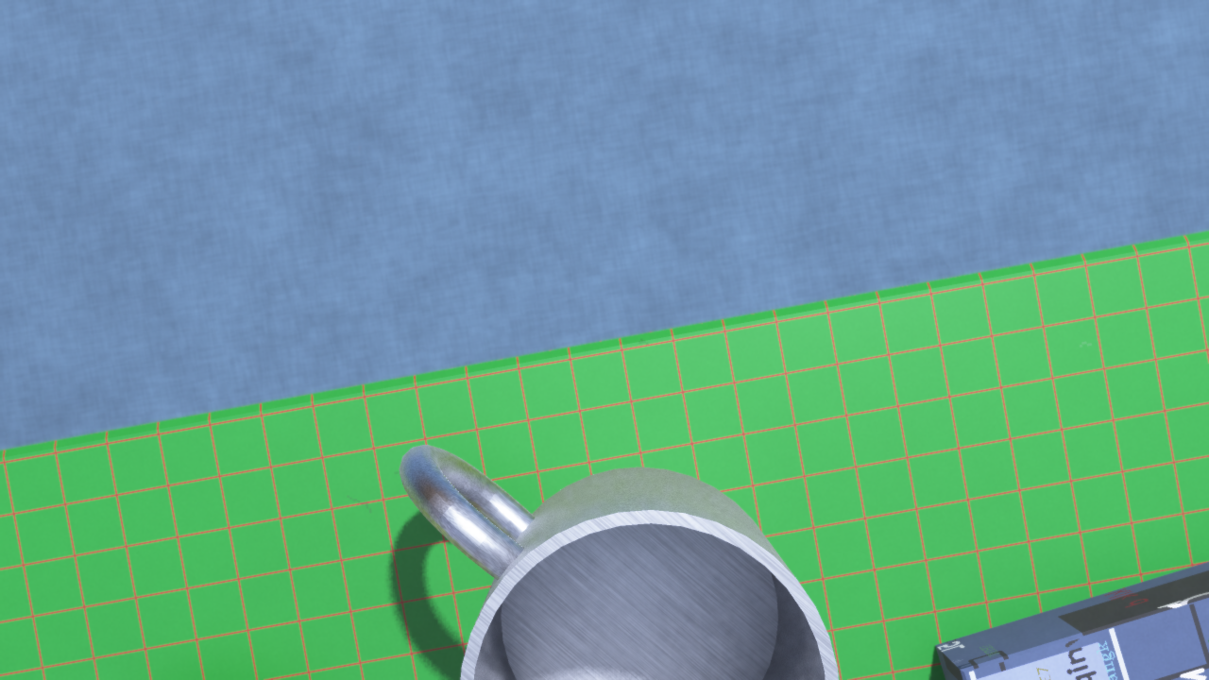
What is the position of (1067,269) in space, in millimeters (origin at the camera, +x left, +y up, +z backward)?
(-134, 20, -504)

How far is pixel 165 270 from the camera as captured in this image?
4.670ft

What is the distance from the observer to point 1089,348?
504 mm

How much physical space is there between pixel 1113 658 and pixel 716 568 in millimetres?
111

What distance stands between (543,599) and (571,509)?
7.8cm

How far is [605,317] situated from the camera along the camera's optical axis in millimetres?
1424

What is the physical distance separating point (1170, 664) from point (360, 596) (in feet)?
0.741

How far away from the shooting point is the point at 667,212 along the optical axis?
1.423m

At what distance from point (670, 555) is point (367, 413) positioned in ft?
0.316

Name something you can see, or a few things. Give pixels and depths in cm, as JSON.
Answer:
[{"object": "mug", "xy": [621, 579], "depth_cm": 50.1}]

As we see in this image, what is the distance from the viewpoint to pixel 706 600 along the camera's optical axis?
19.74 inches

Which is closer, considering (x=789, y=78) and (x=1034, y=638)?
(x=1034, y=638)

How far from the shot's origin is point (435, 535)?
1.657ft

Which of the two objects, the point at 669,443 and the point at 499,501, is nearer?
the point at 499,501

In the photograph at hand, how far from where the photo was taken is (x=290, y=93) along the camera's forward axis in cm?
142.2

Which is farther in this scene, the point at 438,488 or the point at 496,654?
the point at 496,654

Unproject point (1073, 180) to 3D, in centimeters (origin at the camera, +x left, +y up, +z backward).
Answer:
(-38.2, 13.0, -142.2)

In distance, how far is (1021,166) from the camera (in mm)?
1422
